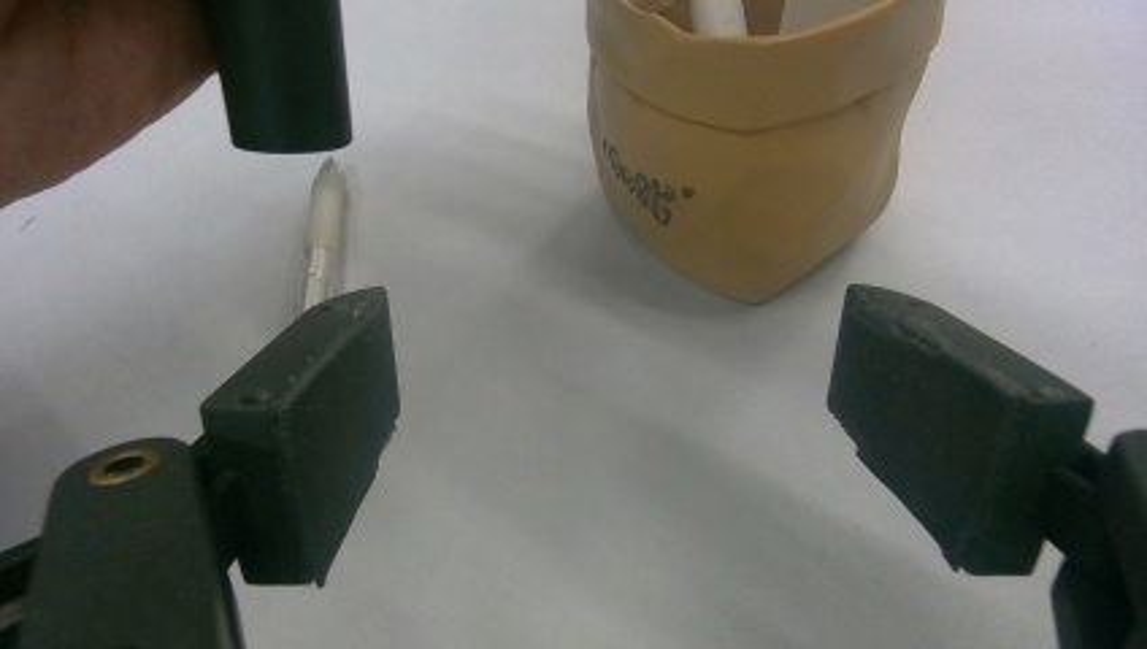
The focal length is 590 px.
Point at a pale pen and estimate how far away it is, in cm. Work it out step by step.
Position in the image: (320, 236)
Opposite edges: (304, 234), (347, 236)
Span in pixels = √((347 − 304)² + (236 − 234)²) = 43 px
Real span ≈ 1.4 cm
Depth = focal length × real span ÷ span in pixels = 590 × 1.4 ÷ 43 = 19.2 cm
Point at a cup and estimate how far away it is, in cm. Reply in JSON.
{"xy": [758, 150], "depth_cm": 12.0}
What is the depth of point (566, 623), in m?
0.124
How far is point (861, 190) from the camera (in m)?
0.137
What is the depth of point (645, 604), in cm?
12.3
